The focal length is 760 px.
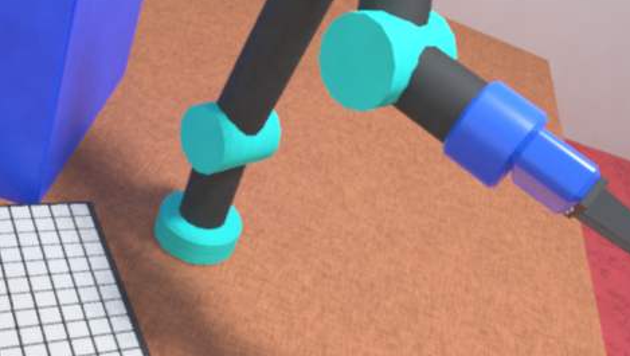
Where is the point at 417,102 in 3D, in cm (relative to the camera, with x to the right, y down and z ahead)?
(6.8, -5.0, 50.8)

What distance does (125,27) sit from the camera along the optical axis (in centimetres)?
92.5

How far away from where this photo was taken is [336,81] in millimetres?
525

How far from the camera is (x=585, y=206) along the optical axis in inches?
17.18

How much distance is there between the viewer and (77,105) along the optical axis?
2.623ft

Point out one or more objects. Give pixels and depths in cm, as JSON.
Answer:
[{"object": "keyboard", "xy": [62, 347], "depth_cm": 63.2}]

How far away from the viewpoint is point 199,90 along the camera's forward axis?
3.516 feet

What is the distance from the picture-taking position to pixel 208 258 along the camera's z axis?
78.5cm

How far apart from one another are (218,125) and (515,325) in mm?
434

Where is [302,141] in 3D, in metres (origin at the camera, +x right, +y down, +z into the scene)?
(-0.017, -0.051, 1.058)

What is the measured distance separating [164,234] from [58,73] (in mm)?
195

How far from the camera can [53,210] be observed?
755 millimetres

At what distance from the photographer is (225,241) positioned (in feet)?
2.569
